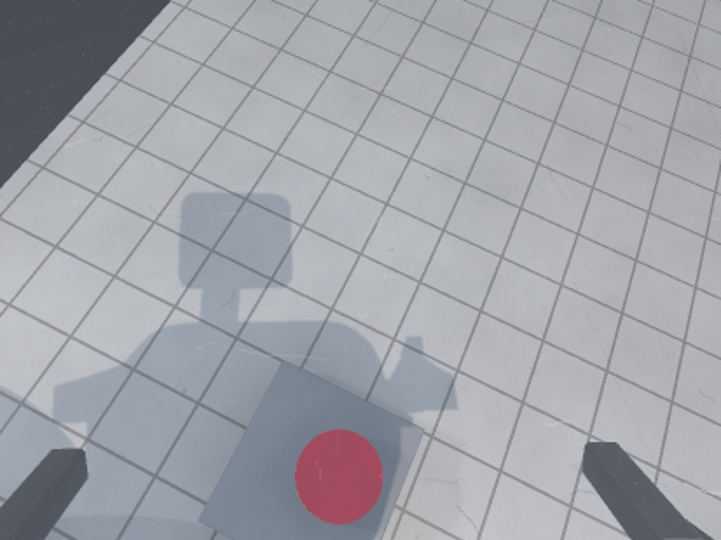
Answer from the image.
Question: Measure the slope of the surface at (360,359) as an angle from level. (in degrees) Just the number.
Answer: 0

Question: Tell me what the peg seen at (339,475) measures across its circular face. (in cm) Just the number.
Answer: 3.3

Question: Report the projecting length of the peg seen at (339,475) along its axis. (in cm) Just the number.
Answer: 1.2

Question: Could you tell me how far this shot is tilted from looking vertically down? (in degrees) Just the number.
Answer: 24

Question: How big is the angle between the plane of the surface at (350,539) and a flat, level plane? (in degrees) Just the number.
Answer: 0

